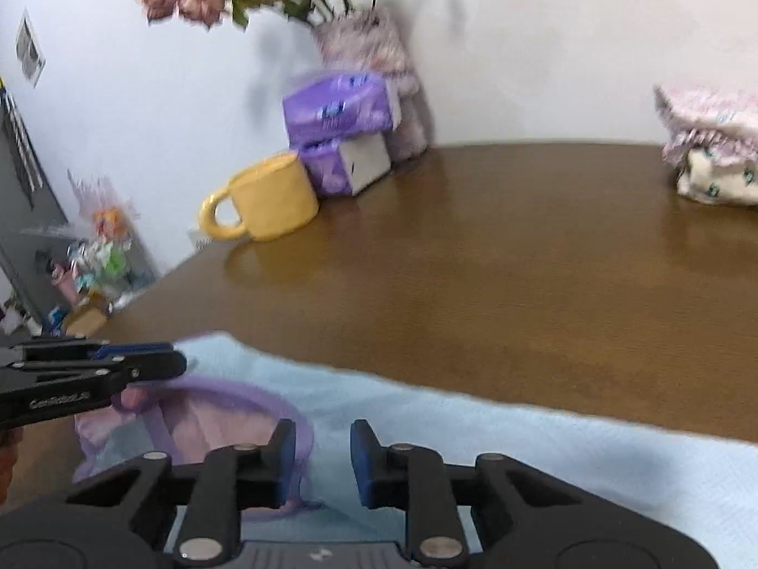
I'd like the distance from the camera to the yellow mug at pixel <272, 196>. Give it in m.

Around 0.453 m.

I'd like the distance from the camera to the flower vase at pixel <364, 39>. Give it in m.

Around 0.473 m.

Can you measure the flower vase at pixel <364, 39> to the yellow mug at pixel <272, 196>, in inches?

Around 11.0 in.

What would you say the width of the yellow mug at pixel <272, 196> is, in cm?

Around 14.6 cm.

